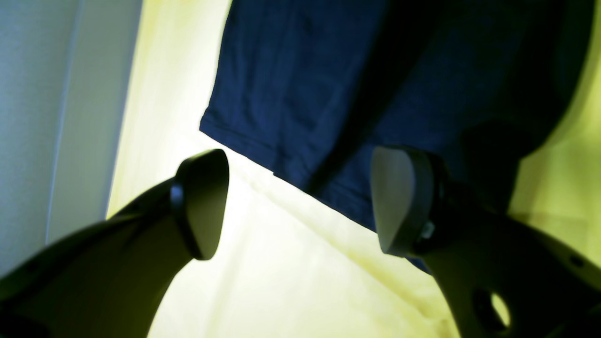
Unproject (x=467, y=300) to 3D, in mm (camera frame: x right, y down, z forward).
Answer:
(46, 36, 71)

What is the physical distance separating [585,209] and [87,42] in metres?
0.69

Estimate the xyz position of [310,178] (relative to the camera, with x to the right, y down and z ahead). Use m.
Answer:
(0.004, 0.006, 0.228)

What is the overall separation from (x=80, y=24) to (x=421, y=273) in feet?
2.14

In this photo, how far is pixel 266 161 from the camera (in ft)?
0.86

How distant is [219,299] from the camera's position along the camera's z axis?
0.31 m

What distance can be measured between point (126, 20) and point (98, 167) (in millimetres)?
304

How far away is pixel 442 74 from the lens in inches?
6.49

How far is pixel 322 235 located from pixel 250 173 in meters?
0.11

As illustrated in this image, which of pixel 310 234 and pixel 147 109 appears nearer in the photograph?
pixel 310 234

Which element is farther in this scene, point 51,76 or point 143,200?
point 51,76

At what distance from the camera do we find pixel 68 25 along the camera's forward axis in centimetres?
44.3

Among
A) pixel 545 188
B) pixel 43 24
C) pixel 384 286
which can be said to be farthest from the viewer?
pixel 43 24

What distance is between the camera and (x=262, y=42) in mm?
273

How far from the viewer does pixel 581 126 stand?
0.13 meters

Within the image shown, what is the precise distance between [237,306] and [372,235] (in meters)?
0.20

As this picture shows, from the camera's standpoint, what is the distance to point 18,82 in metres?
0.43

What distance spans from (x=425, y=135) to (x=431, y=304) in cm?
11.4

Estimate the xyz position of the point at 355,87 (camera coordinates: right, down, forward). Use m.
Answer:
(0.039, -0.067, 0.203)

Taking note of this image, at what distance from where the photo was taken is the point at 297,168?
0.776ft

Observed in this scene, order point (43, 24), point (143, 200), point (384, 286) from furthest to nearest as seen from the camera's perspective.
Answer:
point (43, 24), point (384, 286), point (143, 200)

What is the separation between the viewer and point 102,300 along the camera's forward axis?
0.06 metres

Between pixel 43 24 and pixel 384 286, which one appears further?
pixel 43 24
